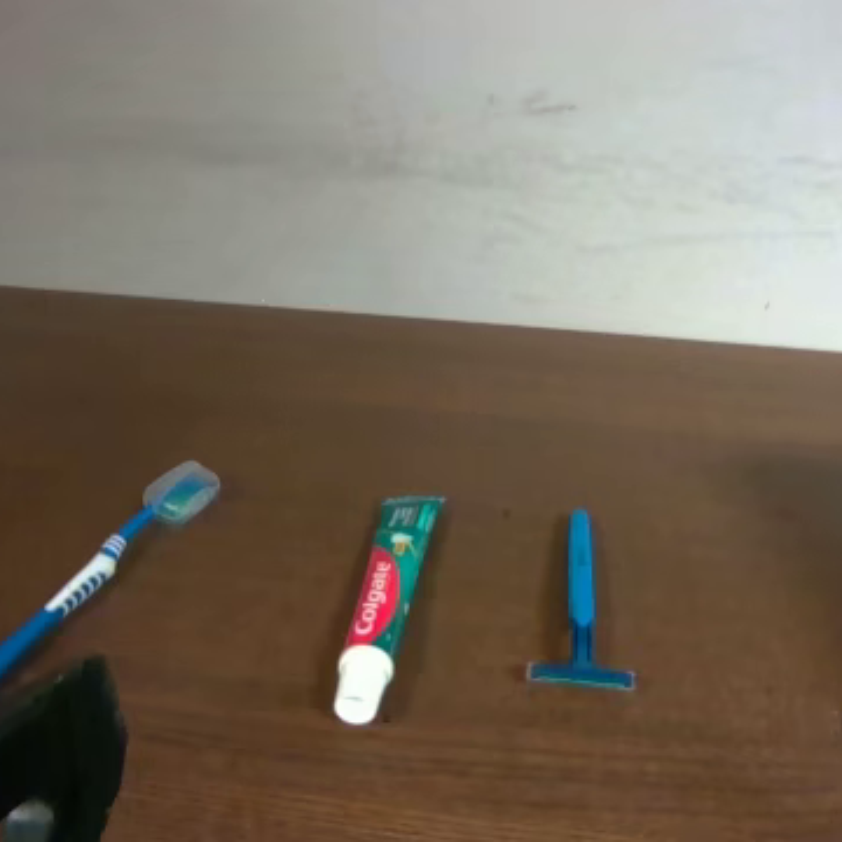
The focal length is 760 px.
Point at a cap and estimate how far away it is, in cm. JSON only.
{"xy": [366, 667], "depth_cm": 28.6}
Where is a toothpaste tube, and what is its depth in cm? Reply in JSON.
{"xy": [408, 515], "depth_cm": 37.8}
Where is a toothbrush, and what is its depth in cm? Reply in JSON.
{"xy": [183, 489], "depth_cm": 39.1}
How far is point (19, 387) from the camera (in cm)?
50.2
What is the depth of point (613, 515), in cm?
40.9
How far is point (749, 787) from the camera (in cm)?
27.3
